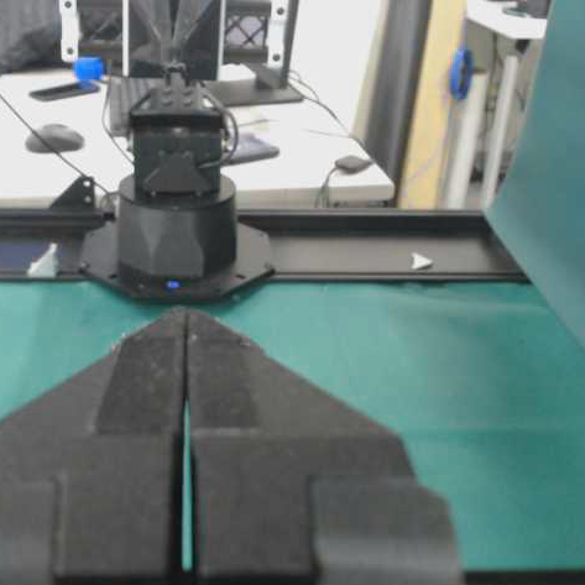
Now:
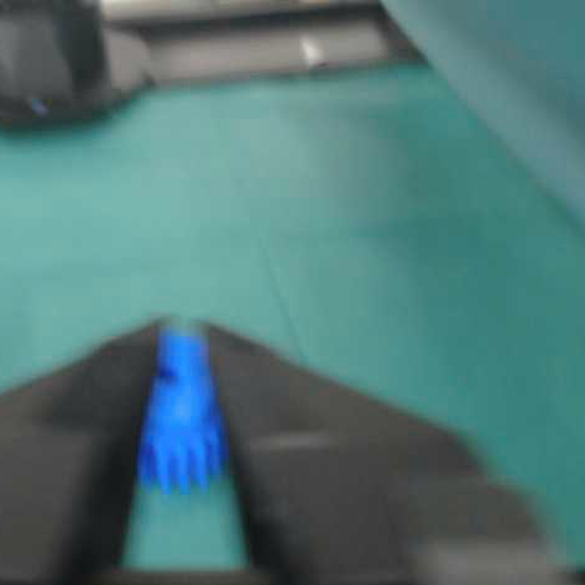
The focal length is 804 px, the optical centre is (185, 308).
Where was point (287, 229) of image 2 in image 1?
[388, 419]
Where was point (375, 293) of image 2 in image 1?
[469, 490]
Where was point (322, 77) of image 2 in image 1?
[429, 285]
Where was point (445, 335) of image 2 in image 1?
[535, 539]
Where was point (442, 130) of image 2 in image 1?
[539, 346]
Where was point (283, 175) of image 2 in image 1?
[388, 369]
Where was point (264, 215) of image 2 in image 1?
[367, 404]
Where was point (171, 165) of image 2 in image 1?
[285, 348]
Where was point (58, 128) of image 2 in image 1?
[186, 303]
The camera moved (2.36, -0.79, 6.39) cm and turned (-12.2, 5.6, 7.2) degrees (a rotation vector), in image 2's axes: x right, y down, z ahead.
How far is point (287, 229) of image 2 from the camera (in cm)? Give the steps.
Match in image 1: (388, 419)
Lens distortion: small
Corrected for the turn = (388, 419) rotated by (12.2, -5.6, -7.2) degrees = (307, 226)
Disparity in x = 307 - 287 = 20 px
Pixels from centre = 307 - 185 = 122 px
Depth = (focal length * move right - pixels from centre * move ahead) / disparity = (804 * 2.36 - 122 * 6.39) / 20 = (1897.44 - 779.58) / 20 = 1117.86 / 20 = 55.9 cm
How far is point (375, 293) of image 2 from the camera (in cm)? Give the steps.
Match in image 1: (469, 490)
Lens distortion: small
Corrected for the turn = (469, 490) rotated by (12.2, -5.6, -7.2) degrees = (387, 283)
Disparity in x = 387 - 375 = 12 px
Pixels from centre = 387 - 185 = 202 px
Depth = (focal length * move right - pixels from centre * move ahead) / disparity = (804 * 2.36 - 202 * 6.39) / 12 = (1897.44 - 1290.78) / 12 = 606.66 / 12 = 50.6 cm
